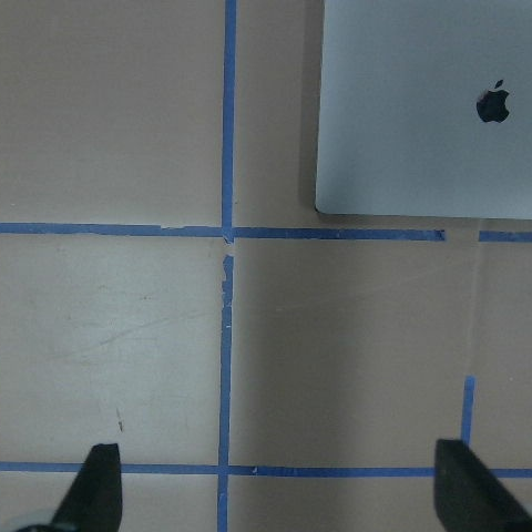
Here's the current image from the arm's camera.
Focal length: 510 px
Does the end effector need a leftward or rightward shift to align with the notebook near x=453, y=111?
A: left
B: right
B

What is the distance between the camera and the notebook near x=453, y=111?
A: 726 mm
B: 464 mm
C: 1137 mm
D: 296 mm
B

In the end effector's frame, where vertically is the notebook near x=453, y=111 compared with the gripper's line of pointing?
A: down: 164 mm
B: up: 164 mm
B

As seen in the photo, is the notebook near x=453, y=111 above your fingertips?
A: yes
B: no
A

